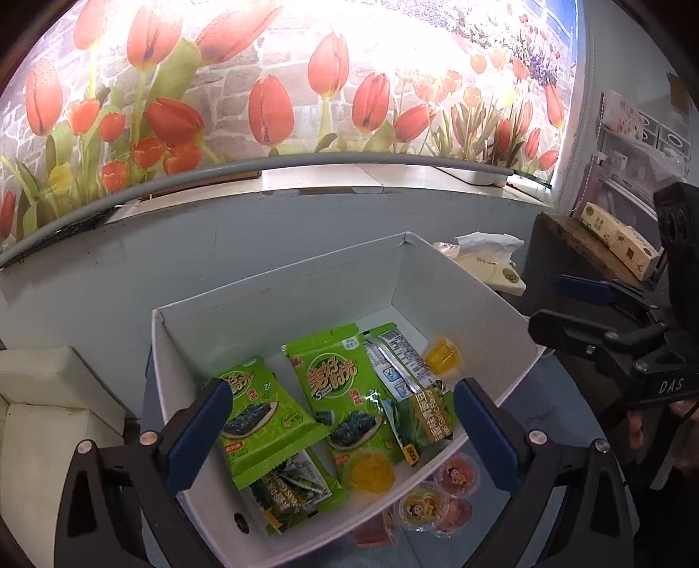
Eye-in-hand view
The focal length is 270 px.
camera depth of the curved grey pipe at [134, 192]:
255 millimeters
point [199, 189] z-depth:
369 millimeters
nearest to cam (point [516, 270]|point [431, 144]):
Point [431, 144]
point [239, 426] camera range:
185 millimeters
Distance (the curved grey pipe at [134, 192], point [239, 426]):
323 millimeters
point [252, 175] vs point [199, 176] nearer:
Point [199, 176]
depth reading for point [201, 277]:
417 millimeters
